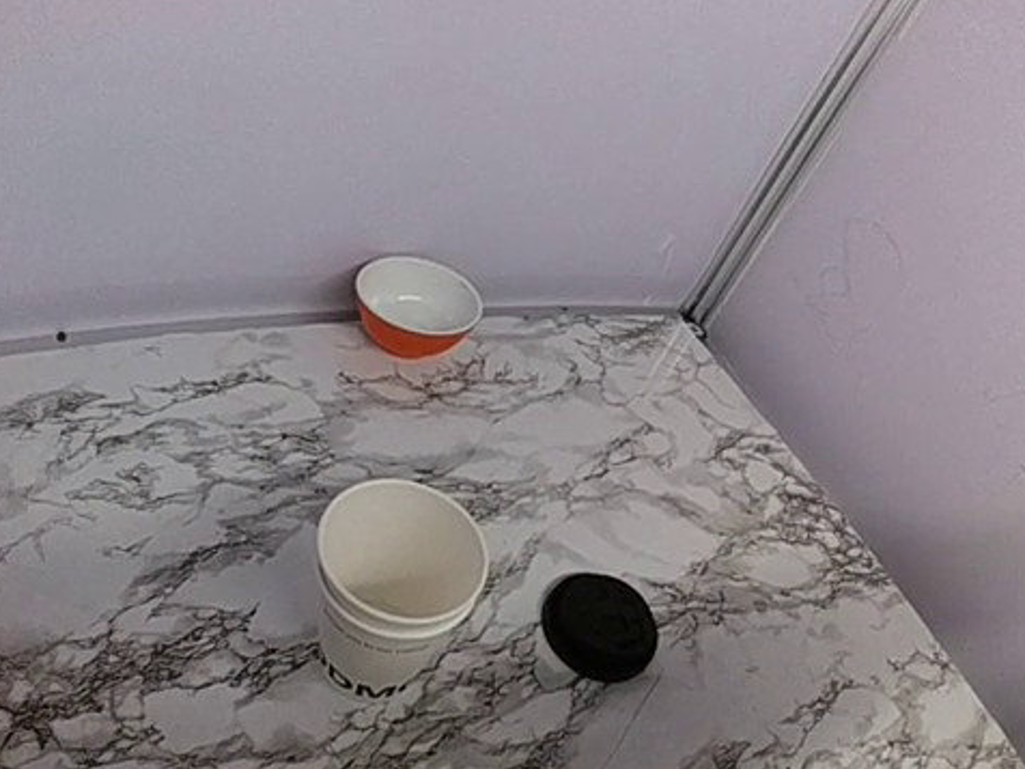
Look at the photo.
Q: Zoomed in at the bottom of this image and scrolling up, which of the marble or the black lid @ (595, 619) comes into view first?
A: the marble
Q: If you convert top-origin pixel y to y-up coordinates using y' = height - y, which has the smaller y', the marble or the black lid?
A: the marble
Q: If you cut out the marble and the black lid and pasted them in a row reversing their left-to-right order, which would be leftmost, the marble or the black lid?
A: the black lid
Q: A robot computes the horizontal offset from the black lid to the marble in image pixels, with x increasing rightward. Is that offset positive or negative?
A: negative
